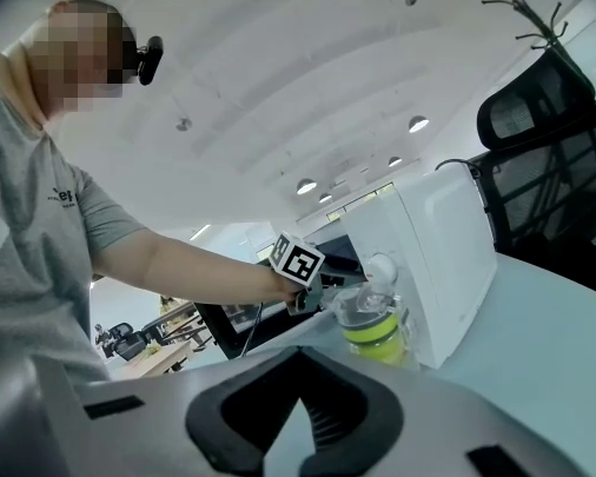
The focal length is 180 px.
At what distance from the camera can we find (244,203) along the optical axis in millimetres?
4313

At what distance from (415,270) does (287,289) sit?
234mm

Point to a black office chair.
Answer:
[562,151]

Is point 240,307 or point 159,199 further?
point 159,199

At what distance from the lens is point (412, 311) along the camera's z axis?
173mm

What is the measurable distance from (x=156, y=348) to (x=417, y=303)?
72.31 inches

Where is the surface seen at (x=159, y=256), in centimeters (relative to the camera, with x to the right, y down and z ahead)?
(-23.9, 2.6, 26.4)

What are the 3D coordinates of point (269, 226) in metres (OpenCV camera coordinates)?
(-0.896, -0.369, 5.504)

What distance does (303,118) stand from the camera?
11.462 feet

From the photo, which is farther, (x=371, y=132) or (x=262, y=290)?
(x=371, y=132)

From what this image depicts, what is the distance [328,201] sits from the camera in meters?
6.923

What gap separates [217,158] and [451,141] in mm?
5770

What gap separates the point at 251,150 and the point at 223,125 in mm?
946

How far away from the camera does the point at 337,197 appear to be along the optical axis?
6.799 metres

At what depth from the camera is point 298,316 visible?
1.773ft

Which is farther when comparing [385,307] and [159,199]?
[159,199]

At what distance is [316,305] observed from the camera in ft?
1.177

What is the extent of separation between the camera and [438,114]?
343.9 centimetres
